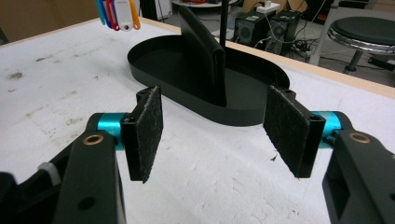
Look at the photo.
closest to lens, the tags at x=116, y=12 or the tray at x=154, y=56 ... the tags
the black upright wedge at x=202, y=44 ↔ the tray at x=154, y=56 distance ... 18.6 cm
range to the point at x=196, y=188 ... 20.6 cm
